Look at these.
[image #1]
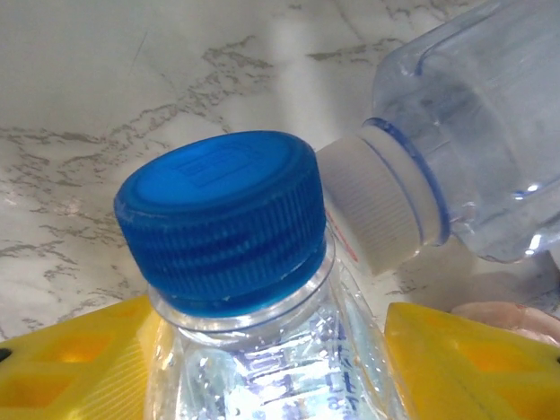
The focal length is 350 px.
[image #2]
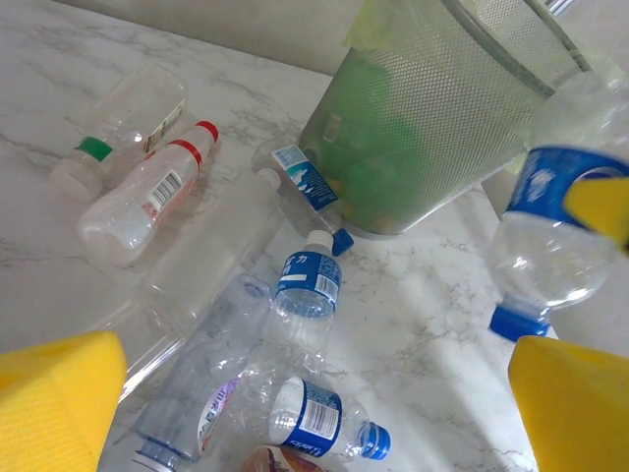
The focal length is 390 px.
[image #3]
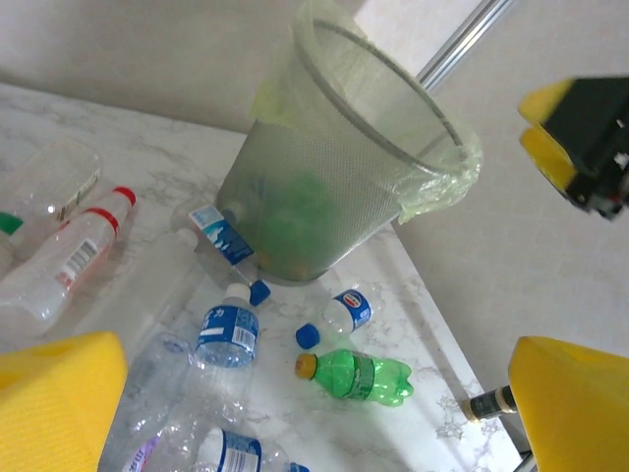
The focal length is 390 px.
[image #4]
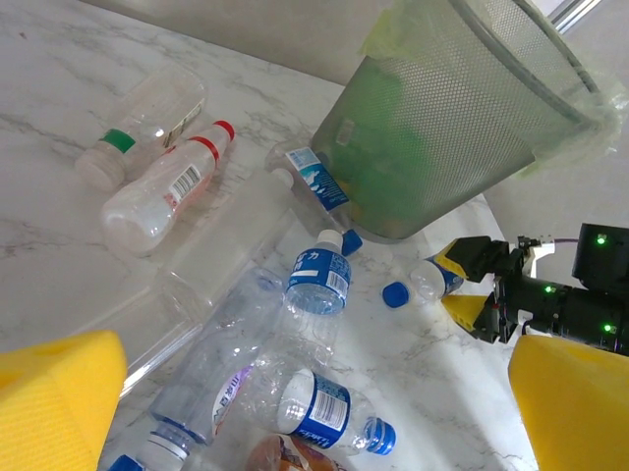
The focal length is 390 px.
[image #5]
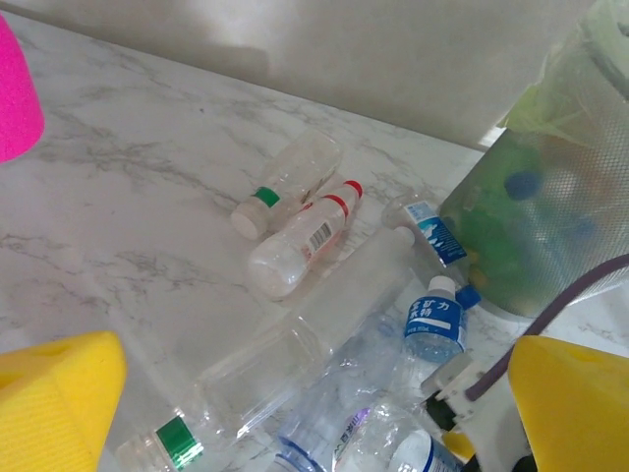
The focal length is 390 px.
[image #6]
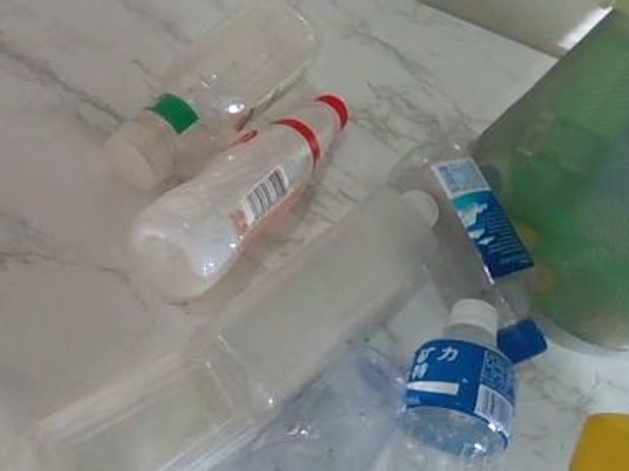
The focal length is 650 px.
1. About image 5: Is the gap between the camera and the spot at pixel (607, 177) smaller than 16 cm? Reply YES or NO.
NO
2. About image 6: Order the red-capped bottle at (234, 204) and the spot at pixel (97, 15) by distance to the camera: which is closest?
red-capped bottle at (234, 204)
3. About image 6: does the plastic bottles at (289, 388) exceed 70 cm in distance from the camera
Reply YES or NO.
NO
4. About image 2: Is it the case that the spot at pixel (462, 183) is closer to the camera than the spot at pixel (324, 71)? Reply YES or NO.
YES
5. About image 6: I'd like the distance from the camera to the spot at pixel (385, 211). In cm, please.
41.9
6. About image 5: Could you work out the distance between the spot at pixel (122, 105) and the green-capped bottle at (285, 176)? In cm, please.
23.5
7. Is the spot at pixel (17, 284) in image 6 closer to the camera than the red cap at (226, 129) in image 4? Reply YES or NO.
YES
